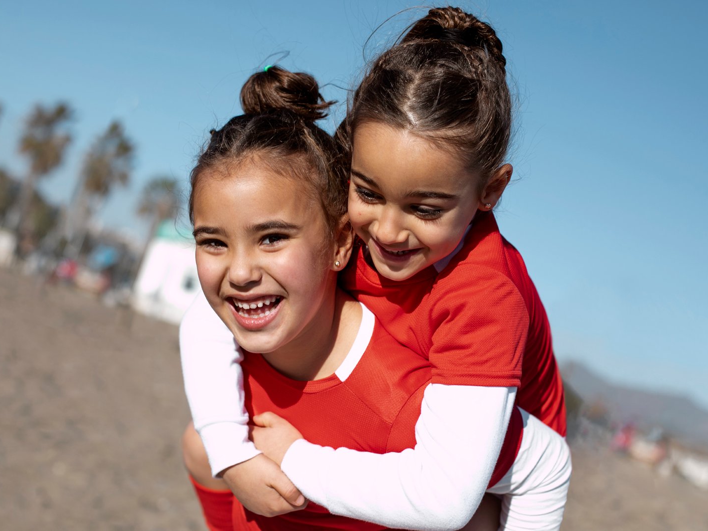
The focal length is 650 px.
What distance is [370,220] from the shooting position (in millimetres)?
1933

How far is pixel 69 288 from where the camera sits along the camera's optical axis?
2716 centimetres

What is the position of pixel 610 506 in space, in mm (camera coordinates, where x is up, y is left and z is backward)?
(-4929, -5246, -13251)

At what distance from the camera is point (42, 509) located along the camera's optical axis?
21.7ft

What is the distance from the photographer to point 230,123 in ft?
7.29

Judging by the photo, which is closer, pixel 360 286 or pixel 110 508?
pixel 360 286

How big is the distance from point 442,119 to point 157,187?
55382 mm

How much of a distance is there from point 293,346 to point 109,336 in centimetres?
1591

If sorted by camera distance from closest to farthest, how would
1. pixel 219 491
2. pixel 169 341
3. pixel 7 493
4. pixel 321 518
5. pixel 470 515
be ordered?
pixel 470 515
pixel 321 518
pixel 219 491
pixel 7 493
pixel 169 341

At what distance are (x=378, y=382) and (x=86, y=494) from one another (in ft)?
21.4

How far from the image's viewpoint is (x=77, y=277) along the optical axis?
31.2 meters

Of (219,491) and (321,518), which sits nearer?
(321,518)

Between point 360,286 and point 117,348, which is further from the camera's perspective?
point 117,348

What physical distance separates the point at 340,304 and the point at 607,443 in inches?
740

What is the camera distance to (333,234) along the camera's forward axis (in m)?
2.13

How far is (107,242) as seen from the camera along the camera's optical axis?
4960 centimetres

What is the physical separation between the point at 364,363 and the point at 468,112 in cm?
83

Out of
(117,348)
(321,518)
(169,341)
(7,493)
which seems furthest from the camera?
(169,341)

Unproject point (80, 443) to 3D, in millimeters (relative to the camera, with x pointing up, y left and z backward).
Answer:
(-2335, 3590, -8601)

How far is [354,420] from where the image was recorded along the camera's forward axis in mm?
2027

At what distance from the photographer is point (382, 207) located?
1.90 m

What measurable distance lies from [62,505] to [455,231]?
6564mm

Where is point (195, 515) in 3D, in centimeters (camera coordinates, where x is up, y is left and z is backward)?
(-303, 192, -792)
